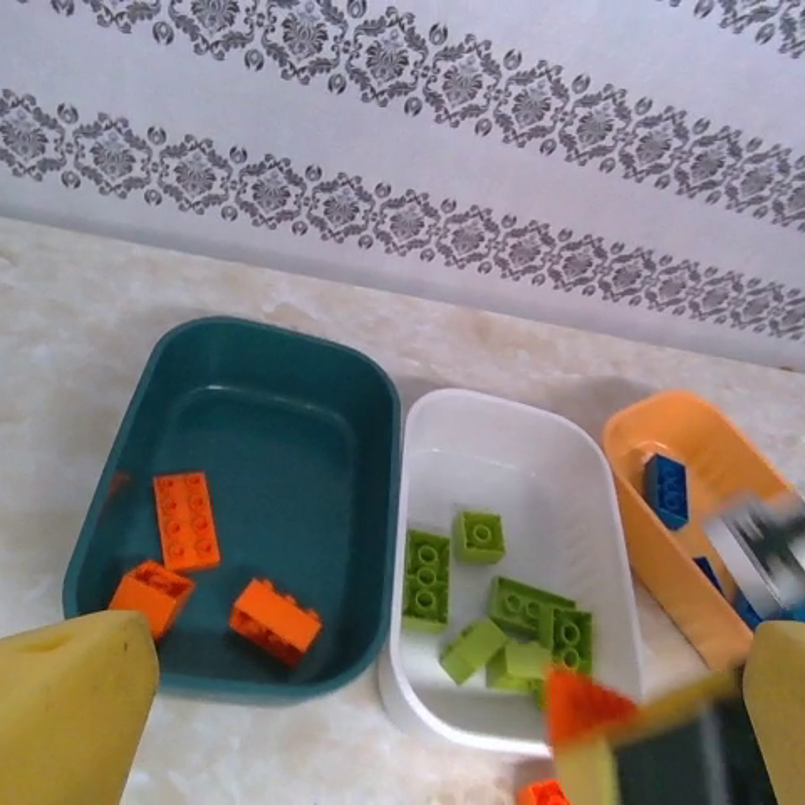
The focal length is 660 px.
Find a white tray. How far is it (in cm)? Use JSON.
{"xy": [482, 453], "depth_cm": 53.1}
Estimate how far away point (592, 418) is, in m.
0.629
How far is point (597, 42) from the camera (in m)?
0.485
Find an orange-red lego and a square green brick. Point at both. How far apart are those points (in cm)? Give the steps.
Orange-red lego: pixel (183, 507), depth ≈ 41.2 cm
Square green brick: pixel (478, 529), depth ≈ 47.6 cm
Difference across the image ≈ 19.0 cm
Depth difference = 47.6 − 41.2 = 6.4 cm
Total distance = √(difference across the image² + depth difference²) = √(19.0² + 6.4²) = 20.0 cm
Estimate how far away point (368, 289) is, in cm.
62.9
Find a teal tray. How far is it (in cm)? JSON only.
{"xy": [287, 418], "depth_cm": 49.6}
